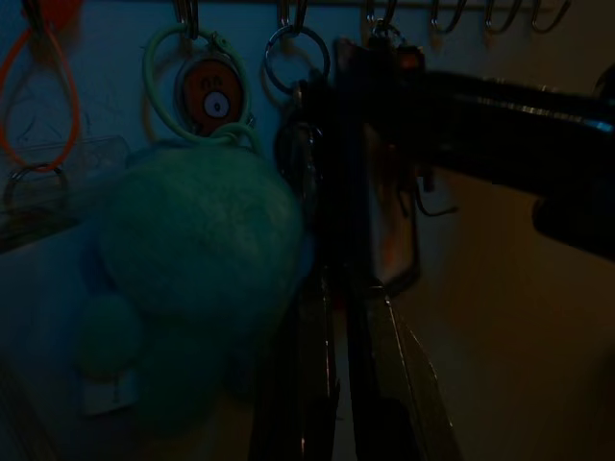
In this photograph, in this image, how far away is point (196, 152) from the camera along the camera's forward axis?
100 millimetres

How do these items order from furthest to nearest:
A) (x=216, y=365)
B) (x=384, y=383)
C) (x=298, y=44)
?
(x=298, y=44)
(x=216, y=365)
(x=384, y=383)

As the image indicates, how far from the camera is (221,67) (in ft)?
0.405

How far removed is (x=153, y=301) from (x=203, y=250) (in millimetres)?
16

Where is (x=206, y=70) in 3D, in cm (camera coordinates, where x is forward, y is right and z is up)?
(12.1, -3.3, 5.1)

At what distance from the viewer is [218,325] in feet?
0.295

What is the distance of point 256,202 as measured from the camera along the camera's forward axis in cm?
9.5

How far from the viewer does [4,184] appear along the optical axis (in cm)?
9.8

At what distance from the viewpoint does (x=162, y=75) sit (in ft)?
0.385

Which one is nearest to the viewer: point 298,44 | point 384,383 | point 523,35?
point 384,383

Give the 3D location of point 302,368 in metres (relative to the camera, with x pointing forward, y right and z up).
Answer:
(0.071, -0.001, -0.025)

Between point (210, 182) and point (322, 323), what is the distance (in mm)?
43

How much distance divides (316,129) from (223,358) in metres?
0.074

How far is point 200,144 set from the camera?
11.1 centimetres

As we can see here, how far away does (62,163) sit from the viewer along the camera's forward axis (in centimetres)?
10.5

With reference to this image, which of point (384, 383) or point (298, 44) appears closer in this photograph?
point (384, 383)

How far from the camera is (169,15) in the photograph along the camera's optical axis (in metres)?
0.116

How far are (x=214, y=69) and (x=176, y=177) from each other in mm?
50

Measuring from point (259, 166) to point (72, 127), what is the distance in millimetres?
54

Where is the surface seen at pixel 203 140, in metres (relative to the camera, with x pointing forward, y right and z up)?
(0.115, -0.032, 0.027)

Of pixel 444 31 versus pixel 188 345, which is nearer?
pixel 188 345

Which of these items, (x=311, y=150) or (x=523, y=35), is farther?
(x=523, y=35)

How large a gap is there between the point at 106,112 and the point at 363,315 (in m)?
0.093
